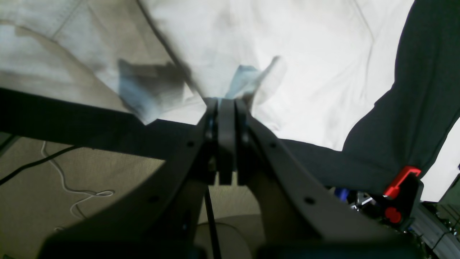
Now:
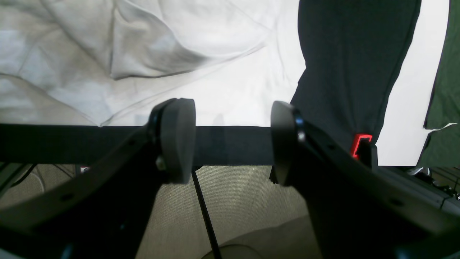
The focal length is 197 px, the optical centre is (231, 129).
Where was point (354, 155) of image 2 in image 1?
[396, 187]
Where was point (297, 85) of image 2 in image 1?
[373, 106]
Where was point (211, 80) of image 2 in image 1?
[283, 86]
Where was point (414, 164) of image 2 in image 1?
[438, 200]
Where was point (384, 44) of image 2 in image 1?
out of view
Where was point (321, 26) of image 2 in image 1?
[422, 43]
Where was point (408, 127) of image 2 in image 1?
[449, 164]
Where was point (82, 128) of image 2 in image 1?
[123, 119]
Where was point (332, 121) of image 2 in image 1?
[388, 151]
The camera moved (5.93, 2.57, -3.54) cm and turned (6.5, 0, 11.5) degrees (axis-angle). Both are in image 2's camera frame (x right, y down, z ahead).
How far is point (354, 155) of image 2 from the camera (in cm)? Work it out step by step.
In image 1: (396, 187)
Lens distortion: small
Without the rotation = (396, 187) rotated by (-6.5, 0, -11.5) degrees = (412, 176)
Parallax in x = 412 − 354 = 58 px
Pixels from centre = 412 − 231 = 181 px
Depth = (focal length × move right − pixels from centre × move ahead) ÷ parallax = (197 × 5.93 − 181 × (-3.54)) ÷ 58 = (1168.21 − (-640.74)) ÷ 58 = 1808.95 ÷ 58 = 31.2 cm
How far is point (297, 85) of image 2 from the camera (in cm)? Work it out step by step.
In image 1: (373, 106)
Lens distortion: small
Without the rotation = (373, 106) rotated by (-6.5, 0, -11.5) degrees = (366, 101)
Parallax in x = 366 − 297 = 69 px
Pixels from centre = 366 − 231 = 135 px
Depth = (focal length × move right − pixels from centre × move ahead) ÷ parallax = (197 × 5.93 − 135 × (-3.54)) ÷ 69 = (1168.21 − (-477.9)) ÷ 69 = 1646.11 ÷ 69 = 23.9 cm
